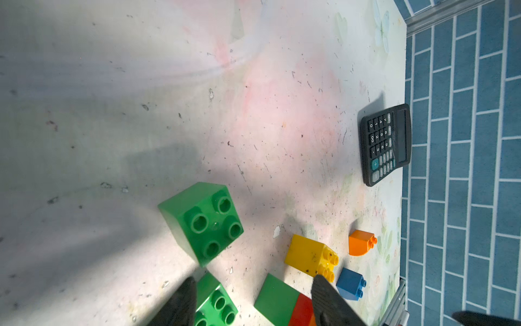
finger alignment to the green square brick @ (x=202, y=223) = left: 2.7 cm, up: 2.4 cm
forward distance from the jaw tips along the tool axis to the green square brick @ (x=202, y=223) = 1.2 cm
